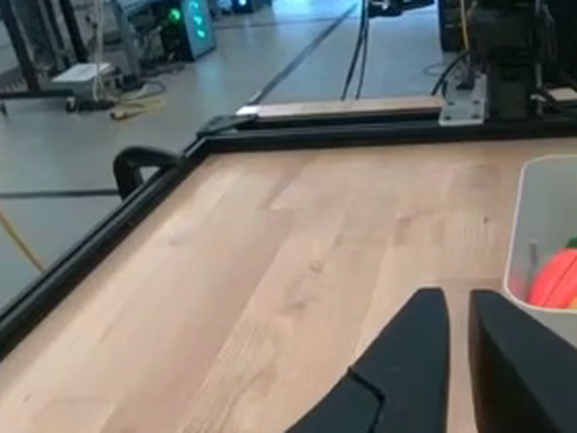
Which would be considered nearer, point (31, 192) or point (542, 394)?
point (542, 394)

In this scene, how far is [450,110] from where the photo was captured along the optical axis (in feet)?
2.477

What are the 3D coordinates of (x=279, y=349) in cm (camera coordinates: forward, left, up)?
(45.3, 0.4, -8.8)

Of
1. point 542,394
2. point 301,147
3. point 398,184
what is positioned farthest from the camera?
point 301,147

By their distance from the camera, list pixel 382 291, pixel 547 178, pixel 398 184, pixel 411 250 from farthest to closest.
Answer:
pixel 398 184
pixel 411 250
pixel 382 291
pixel 547 178

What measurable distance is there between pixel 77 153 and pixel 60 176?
293 millimetres

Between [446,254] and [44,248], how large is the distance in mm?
2183

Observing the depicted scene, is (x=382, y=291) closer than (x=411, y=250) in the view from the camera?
Yes

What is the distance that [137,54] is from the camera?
4189 millimetres

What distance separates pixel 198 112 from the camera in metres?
3.643

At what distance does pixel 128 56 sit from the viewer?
4.183 m

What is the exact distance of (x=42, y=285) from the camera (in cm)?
56.7

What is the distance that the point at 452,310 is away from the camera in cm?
45.4

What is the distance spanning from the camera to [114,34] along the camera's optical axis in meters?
4.322

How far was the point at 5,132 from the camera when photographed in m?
3.929

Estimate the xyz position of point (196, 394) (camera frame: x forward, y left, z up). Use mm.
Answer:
(430, 55, -110)

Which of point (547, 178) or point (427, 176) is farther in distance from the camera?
point (427, 176)

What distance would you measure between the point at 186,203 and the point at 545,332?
2.073 ft

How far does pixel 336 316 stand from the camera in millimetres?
474

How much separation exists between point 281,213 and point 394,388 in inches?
22.47

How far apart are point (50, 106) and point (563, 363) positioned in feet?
14.820

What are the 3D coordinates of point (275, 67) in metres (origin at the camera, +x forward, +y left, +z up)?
(4.262, 0.069, 0.940)

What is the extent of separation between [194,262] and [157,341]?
0.350 ft
